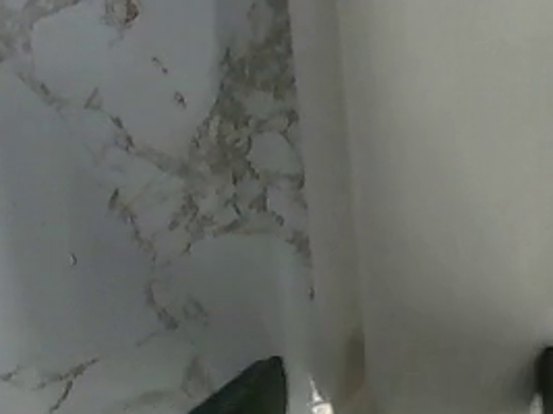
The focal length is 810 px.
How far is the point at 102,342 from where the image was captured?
0.474 ft

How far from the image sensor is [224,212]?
143 mm

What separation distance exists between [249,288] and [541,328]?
6.1cm

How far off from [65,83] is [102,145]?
1.1cm

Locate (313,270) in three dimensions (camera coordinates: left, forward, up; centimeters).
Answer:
(-0.7, 14.9, -1.2)

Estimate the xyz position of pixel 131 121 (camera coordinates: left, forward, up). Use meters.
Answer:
(0.022, 0.136, 0.013)

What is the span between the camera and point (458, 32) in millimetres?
142

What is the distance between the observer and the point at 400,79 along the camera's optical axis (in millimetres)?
143

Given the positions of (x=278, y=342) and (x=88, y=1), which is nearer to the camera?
(x=88, y=1)

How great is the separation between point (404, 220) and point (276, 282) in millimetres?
26

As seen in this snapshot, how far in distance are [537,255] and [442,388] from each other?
1.28 inches

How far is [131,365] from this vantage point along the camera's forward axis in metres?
0.15

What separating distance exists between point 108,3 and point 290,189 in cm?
4.1

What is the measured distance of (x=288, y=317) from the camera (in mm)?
150

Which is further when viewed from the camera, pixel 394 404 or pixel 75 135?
pixel 394 404

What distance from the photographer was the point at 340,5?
0.14 metres

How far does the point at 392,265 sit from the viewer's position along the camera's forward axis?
149mm

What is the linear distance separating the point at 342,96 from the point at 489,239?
4.0 cm

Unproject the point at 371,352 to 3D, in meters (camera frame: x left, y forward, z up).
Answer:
(-0.018, 0.153, -0.028)

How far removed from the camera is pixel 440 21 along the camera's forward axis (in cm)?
14.2
